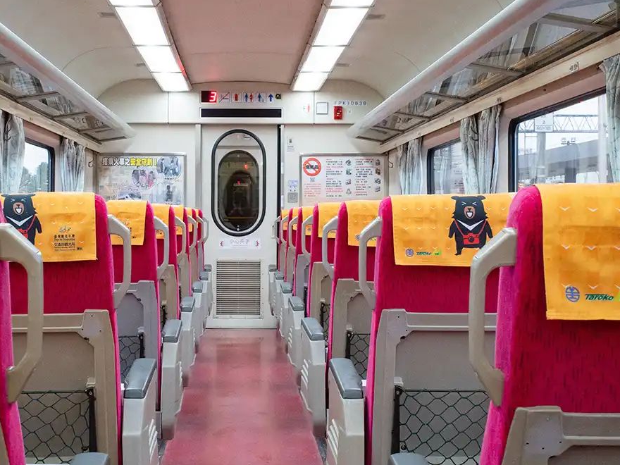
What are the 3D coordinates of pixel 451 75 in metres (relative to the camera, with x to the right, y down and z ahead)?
(1.11, -1.26, 4.84)

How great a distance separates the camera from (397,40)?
6626 mm

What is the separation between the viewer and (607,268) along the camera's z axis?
102 cm

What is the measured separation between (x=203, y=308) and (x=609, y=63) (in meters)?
4.45

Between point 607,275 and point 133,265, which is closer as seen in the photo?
point 607,275

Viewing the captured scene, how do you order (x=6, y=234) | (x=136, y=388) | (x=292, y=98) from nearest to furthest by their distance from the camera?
(x=6, y=234) < (x=136, y=388) < (x=292, y=98)

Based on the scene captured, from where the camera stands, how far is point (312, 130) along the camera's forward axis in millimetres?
8842

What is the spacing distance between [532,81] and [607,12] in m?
1.28

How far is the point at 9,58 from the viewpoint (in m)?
4.04

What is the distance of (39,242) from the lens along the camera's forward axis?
184cm

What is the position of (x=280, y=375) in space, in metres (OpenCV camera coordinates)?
(-0.29, 1.31, 5.54)

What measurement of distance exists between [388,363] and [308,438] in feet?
6.60

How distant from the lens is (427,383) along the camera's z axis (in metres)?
2.19

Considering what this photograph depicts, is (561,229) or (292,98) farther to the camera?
(292,98)

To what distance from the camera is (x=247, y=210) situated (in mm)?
8786

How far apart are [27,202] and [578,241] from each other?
161 centimetres

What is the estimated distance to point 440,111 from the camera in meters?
6.76

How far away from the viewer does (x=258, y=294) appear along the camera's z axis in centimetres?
851

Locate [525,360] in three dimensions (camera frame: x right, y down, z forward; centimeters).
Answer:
(35, 21, 103)

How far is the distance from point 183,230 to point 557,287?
14.7 feet

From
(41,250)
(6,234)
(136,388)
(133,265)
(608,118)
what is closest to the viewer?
(6,234)

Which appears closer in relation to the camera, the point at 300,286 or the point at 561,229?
the point at 561,229

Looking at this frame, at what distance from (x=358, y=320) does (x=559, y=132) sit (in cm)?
316
